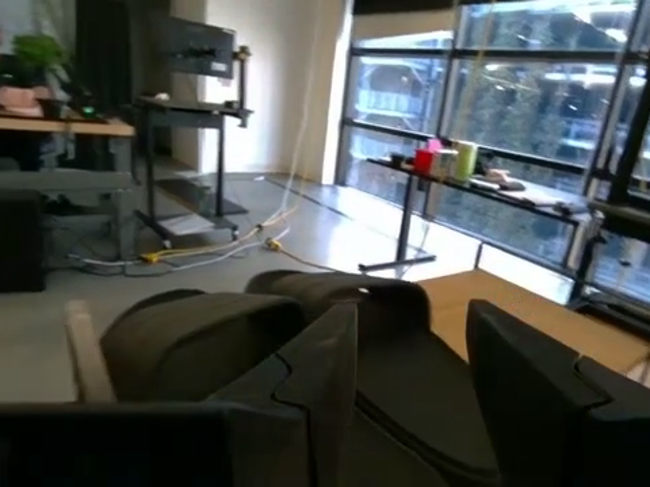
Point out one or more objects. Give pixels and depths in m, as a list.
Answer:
- black slides [274, 325]: 0.236 m

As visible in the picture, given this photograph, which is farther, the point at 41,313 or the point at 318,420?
the point at 41,313

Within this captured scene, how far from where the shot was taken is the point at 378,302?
0.930 ft

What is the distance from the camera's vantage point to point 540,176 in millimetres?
3592

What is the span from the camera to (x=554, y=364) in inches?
2.67

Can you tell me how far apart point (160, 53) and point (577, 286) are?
112.03 inches

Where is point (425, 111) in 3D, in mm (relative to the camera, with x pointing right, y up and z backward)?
(1074, 1396, -4559)

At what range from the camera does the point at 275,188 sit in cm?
511.2

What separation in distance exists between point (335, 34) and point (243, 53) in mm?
2499

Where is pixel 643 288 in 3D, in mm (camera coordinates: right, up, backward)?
(2021, -288, -2560)

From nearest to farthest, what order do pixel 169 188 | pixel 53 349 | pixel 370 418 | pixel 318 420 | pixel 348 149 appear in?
pixel 318 420
pixel 370 418
pixel 53 349
pixel 169 188
pixel 348 149

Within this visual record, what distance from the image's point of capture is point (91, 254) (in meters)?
2.830

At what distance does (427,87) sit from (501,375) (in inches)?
190.53

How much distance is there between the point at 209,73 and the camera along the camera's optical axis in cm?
306.2

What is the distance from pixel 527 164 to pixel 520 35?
3.623 feet

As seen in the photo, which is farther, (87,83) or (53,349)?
(87,83)

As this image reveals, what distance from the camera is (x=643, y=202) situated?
105.7cm

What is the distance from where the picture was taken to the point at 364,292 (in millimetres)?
274
